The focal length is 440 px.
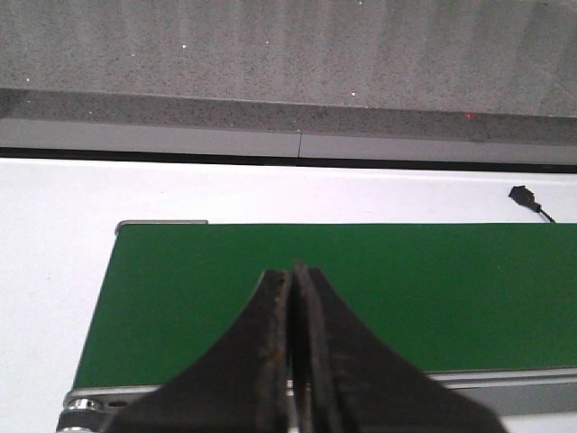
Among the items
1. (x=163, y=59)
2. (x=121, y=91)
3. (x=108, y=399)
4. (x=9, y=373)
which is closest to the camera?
(x=108, y=399)

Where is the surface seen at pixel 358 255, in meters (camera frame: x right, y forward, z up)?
(0.061, 0.387, -0.052)

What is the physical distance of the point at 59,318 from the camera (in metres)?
0.393

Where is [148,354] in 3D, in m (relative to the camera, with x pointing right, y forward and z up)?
(-0.095, 0.302, -0.107)

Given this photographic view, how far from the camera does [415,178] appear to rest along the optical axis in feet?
1.969

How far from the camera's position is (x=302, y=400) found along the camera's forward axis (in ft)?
0.342

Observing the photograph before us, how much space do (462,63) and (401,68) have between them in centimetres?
10.6

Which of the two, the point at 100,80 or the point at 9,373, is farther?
the point at 100,80

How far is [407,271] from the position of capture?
0.378 metres

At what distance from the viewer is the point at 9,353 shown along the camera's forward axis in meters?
0.364

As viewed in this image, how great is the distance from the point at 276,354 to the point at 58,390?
0.344 metres

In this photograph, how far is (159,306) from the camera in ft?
1.091

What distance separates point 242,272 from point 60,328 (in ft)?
0.554

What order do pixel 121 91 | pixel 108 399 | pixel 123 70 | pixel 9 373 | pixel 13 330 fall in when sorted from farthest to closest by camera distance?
pixel 123 70, pixel 121 91, pixel 13 330, pixel 9 373, pixel 108 399

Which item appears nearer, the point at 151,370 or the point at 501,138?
the point at 151,370

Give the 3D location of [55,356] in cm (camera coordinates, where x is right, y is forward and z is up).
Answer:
(-19.2, 36.6, -13.2)

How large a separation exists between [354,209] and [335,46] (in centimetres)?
29.0

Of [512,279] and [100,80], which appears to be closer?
[512,279]

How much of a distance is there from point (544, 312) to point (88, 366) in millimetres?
341

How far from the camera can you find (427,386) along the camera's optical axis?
6.5 centimetres

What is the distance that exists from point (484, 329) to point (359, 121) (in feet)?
0.988

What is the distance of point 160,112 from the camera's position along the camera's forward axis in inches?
21.13

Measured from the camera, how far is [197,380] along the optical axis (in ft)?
0.218
